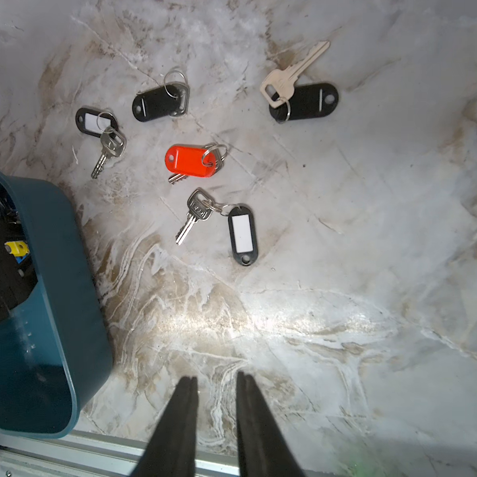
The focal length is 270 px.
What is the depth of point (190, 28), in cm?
21.7
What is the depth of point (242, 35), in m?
0.205
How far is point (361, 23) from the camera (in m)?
0.180
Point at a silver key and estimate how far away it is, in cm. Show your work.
Pixel: (200, 211)
Edge pixels: (177, 244), (207, 193)
Size in pixels = √((207 - 177)² + (244 - 193)²) = 59 px
Actual size ≈ 5.3 cm
Distance = focal length × actual size / size in pixels = 270 × 5.3 / 59 = 24.3 cm
